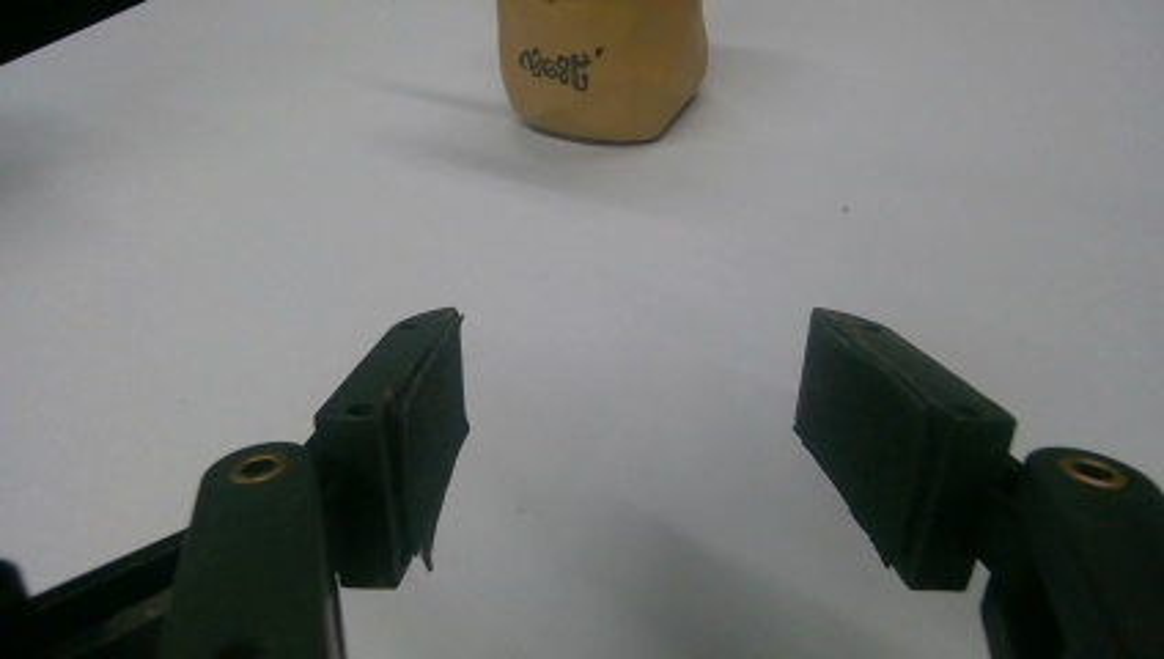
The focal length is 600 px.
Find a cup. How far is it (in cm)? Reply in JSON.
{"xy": [605, 64], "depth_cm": 21.1}
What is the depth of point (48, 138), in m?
0.33
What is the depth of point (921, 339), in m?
0.15
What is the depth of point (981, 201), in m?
0.18
